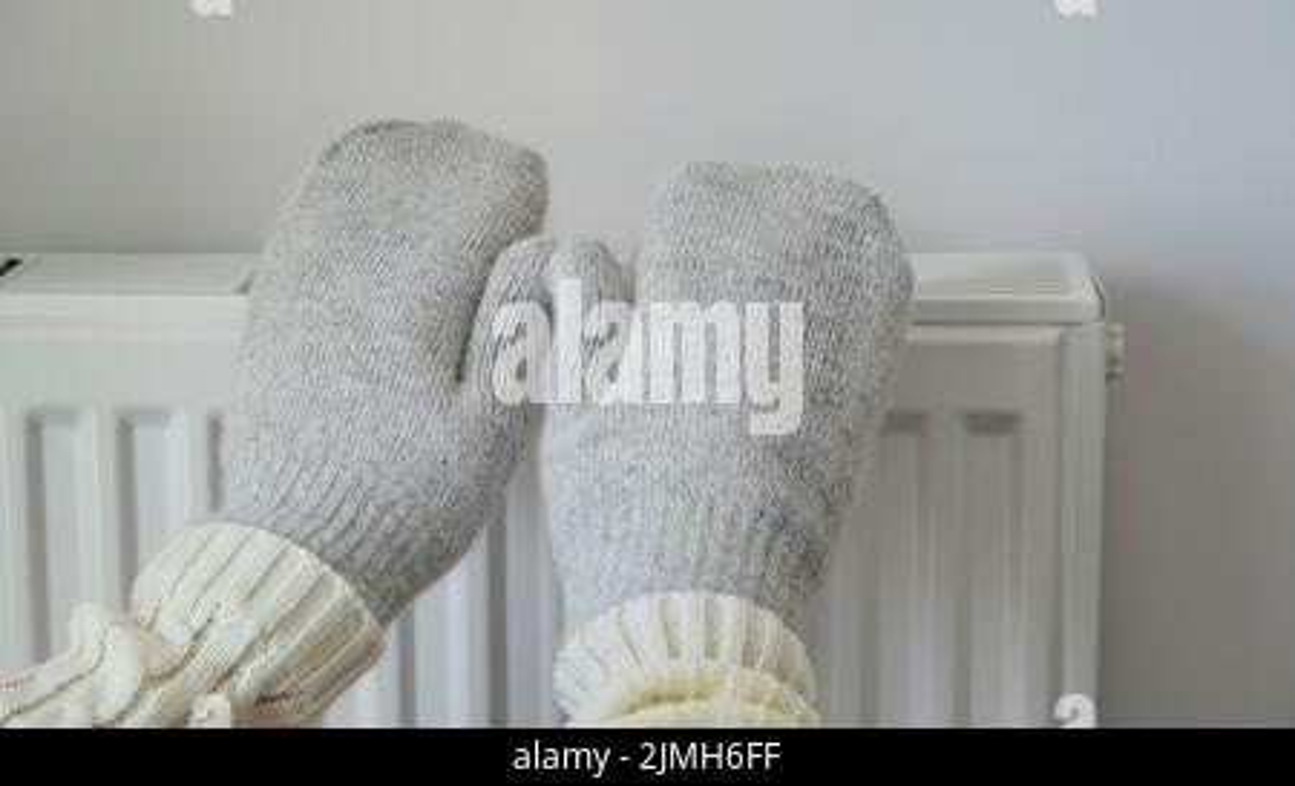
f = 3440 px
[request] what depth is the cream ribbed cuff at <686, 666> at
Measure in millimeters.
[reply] 1333
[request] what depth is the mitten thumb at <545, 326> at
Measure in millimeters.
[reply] 1506
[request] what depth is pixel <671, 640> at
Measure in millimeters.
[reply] 1355
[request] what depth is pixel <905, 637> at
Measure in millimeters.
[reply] 1637
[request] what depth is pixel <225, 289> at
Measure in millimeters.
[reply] 1644
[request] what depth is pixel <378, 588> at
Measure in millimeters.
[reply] 1465
